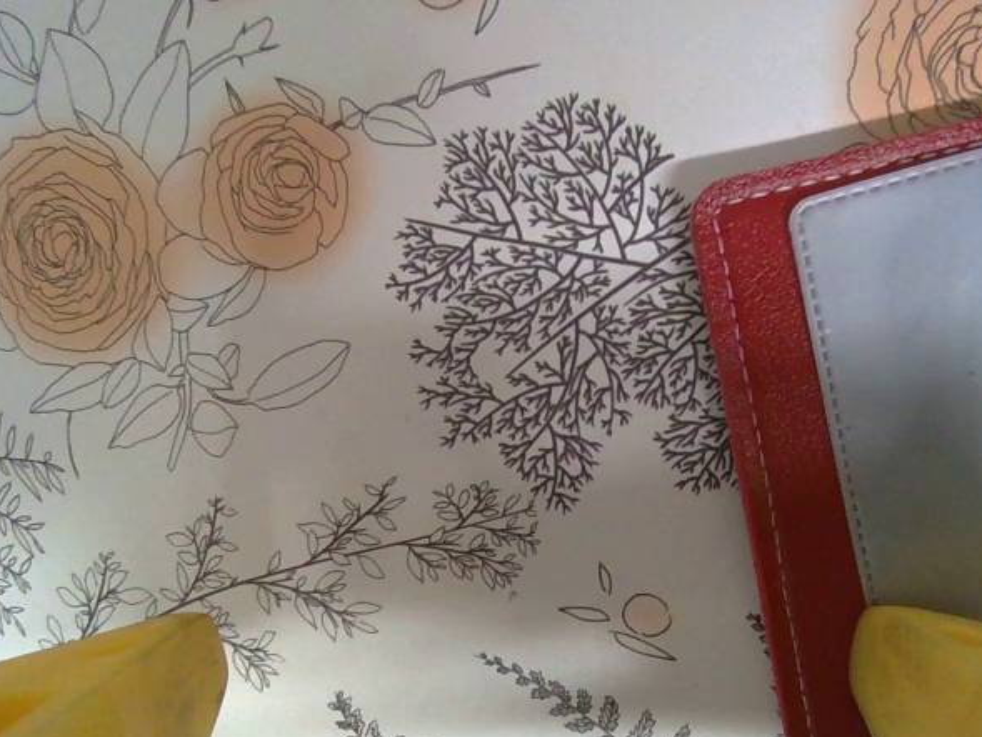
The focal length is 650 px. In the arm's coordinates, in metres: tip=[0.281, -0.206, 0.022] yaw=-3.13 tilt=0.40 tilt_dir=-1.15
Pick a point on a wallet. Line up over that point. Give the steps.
Wallet: at (882, 275)
Where the gripper would land: (553, 610)
Offset right in the image ≈ 0.046 m
Offset up in the image ≈ 0.050 m
Image right, in the arm's axes = (cos(yaw), sin(yaw)) = (cos(-3.13), sin(-3.13)) = (-1.000, -0.012)
Image up, in the arm's axes = (-sin(yaw), cos(yaw)) = (0.012, -1.000)
Move = offset right × image right + offset up × image up = 0.046 × (-1.000, -0.012) + 0.050 × (0.012, -1.000) = (-0.045, -0.051) m
New position = tip + move = (0.281, -0.206) + (-0.045, -0.051) = (0.236, -0.257) m
Distance to move = √((-0.045)² + (-0.051)²) = 0.068 m
Lined up already (within 0.02 m)? 0.068 ≥ 0.02, so no
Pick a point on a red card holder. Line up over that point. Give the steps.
Red card holder: at (752, 292)
Where the gripper would land: (553, 610)
Offset right in the image ≈ 0.030 m
Offset up in the image ≈ 0.049 m
Image right, in the arm's axes = (cos(yaw), sin(yaw)) = (cos(-3.13), sin(-3.13)) = (-1.000, -0.012)
Image up, in the arm's axes = (-sin(yaw), cos(yaw)) = (0.012, -1.000)
Move = offset right × image right + offset up × image up = 0.030 × (-1.000, -0.012) + 0.049 × (0.012, -1.000) = (-0.029, -0.049) m
New position = tip + move = (0.281, -0.206) + (-0.029, -0.049) = (0.252, -0.255) m
Distance to move = √((-0.029)² + (-0.049)²) = 0.057 m
Lined up already (within 0.02 m)? 0.057 ≥ 0.02, so no
